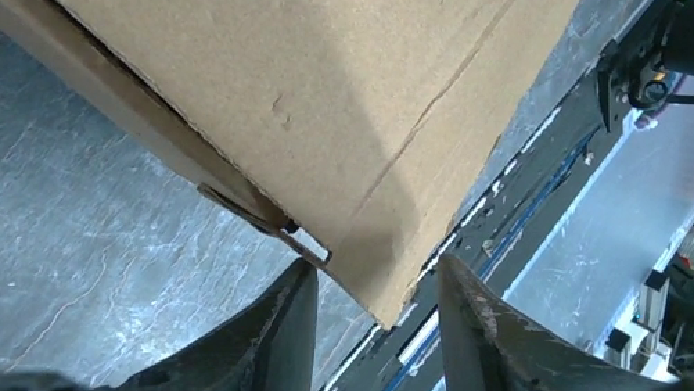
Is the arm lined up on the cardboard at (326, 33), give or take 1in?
No
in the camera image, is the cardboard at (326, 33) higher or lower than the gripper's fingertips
Higher
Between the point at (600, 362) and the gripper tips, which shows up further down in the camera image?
The point at (600, 362)
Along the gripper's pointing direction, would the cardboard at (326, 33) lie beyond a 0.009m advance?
Yes
